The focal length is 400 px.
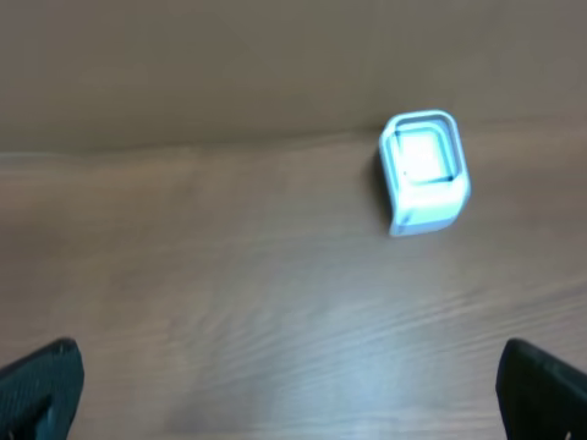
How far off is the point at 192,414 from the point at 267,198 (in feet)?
0.911

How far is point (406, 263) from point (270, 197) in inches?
7.78

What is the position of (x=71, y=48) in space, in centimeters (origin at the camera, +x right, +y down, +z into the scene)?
(-25.5, -19.7, 44.7)

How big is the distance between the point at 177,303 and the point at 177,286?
0.022m

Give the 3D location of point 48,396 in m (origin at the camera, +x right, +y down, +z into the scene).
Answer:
(-0.051, 0.037, 0.080)

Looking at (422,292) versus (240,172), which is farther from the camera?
(240,172)

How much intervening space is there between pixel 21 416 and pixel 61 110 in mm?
552

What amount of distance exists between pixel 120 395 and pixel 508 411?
0.431m

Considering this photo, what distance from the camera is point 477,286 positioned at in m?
0.487

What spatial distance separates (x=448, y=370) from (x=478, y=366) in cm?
3.6

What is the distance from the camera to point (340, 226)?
1.721ft

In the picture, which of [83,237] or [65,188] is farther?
[65,188]

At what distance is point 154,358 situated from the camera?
1.435 ft

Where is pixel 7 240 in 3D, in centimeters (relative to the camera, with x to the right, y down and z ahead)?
(-37.3, 2.6, 50.5)

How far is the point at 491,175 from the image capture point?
0.569 meters

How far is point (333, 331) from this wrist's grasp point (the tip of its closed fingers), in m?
0.377

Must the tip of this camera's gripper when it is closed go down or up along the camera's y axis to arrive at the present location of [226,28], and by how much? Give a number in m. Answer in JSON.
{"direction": "up", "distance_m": 0.249}

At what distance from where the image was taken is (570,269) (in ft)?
1.641

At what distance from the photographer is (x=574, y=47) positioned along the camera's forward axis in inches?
20.05

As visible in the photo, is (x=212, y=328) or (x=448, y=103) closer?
(x=212, y=328)

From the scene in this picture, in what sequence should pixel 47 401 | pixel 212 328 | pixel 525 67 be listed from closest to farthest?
pixel 47 401 → pixel 212 328 → pixel 525 67

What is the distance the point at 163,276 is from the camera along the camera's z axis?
1.594 feet

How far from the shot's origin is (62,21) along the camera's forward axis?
0.418 meters

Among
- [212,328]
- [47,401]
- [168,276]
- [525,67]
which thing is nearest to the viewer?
[47,401]

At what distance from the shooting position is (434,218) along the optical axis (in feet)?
1.653

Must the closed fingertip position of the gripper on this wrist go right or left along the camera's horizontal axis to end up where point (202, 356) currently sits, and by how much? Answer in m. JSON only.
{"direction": "left", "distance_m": 0.099}

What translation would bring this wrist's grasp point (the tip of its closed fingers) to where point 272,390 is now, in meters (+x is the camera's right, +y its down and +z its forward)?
(-0.020, 0.149, 0.329)
